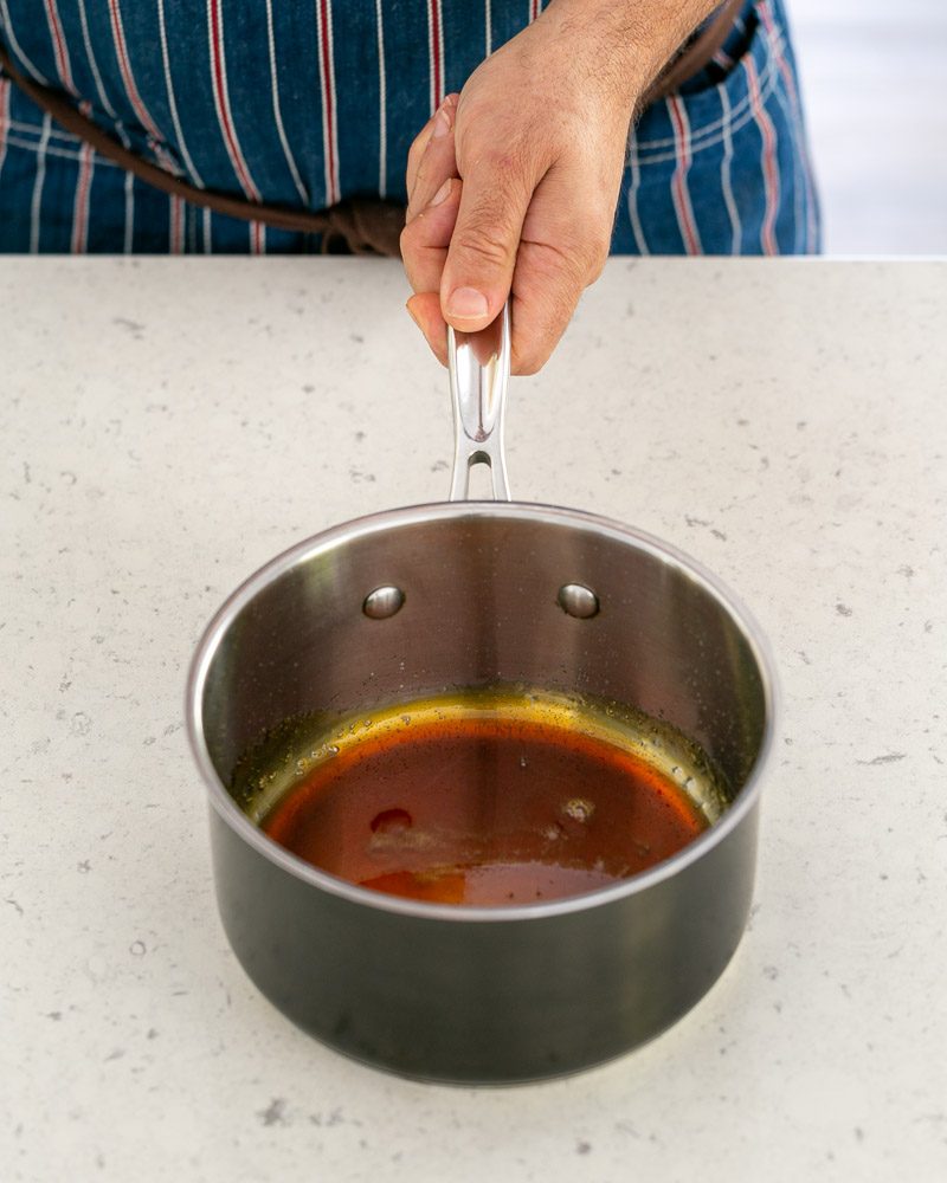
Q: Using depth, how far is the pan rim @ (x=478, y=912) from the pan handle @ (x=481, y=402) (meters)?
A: Around 0.217 metres, point to point.
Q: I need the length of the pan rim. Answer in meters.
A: I'd put the pan rim at 0.165 metres.
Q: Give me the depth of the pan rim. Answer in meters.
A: Its depth is about 0.606 metres.
